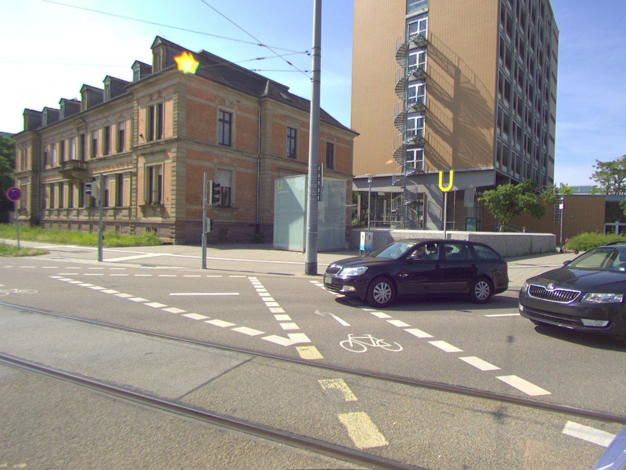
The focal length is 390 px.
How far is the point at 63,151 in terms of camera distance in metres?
39.9

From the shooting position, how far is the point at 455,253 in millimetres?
9742

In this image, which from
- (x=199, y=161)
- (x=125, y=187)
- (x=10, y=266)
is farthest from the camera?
(x=125, y=187)

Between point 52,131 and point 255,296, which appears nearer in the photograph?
point 255,296

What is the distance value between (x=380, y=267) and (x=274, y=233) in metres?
16.1

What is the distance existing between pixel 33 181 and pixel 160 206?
92.3 feet

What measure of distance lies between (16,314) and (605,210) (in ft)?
148

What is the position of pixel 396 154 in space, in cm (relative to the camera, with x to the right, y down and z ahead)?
(944, -869, 4337)

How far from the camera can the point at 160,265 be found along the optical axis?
1548 cm

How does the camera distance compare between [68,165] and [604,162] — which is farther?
[604,162]

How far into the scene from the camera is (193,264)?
1576 centimetres

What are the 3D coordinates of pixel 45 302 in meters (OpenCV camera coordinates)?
(-4.87, 1.19, 7.32)

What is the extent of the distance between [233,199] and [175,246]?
598 cm

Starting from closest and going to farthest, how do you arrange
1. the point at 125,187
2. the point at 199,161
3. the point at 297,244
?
the point at 297,244 < the point at 199,161 < the point at 125,187

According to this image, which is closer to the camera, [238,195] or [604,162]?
[238,195]

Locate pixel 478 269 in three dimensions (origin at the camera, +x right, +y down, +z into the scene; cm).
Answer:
(373, 74, 862)

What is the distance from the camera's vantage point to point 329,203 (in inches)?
899

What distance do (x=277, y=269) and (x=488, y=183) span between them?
32.3 metres

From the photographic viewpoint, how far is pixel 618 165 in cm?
7412

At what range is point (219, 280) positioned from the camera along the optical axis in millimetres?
11829

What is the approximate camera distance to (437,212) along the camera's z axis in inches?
1692

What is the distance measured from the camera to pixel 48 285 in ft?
31.4

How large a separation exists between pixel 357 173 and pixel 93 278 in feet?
134
